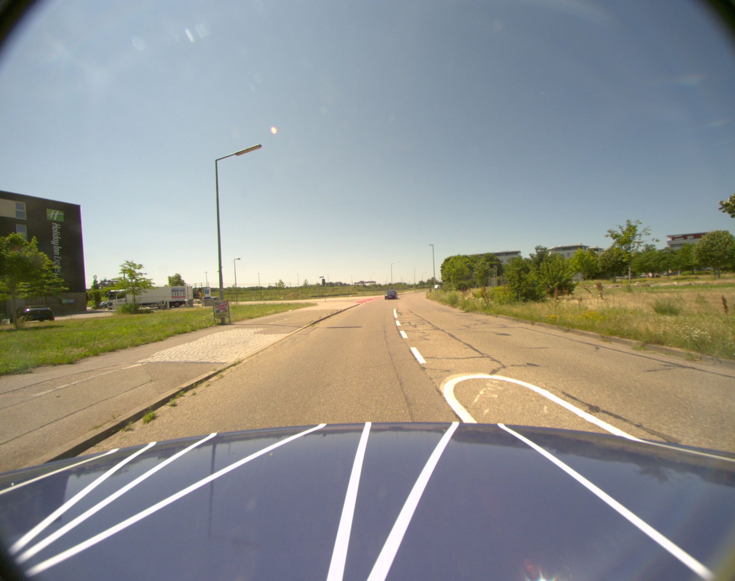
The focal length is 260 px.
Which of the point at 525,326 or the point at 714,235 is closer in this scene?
the point at 525,326

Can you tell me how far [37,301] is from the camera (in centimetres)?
3517

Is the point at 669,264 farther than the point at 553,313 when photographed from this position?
Yes

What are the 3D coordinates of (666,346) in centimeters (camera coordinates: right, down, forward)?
(669, 120, 580)

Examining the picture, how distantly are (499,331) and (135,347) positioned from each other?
40.3ft

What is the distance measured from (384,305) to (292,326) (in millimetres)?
15715

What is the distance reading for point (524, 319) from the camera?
1092cm

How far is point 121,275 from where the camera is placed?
27.9 metres

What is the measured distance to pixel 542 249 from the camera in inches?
2279

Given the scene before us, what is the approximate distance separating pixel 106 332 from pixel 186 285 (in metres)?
40.9

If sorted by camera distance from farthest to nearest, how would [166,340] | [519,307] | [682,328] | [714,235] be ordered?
[714,235] → [519,307] → [166,340] → [682,328]

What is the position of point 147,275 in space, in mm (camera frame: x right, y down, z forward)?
(-24406, -1986, 28369)

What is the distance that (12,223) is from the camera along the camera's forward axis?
33.6 metres

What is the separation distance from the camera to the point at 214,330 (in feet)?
38.2

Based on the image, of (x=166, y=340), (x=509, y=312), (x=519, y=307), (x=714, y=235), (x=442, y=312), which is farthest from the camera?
(x=714, y=235)

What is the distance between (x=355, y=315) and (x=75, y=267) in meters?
48.0

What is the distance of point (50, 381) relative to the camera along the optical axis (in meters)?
5.10

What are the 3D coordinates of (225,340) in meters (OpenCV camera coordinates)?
(-5.12, 1.68, 9.19)

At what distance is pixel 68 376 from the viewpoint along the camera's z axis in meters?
5.46

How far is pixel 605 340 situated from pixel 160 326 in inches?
691

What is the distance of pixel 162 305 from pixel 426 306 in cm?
3527

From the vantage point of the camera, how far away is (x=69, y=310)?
124 feet

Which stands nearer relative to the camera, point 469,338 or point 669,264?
point 469,338
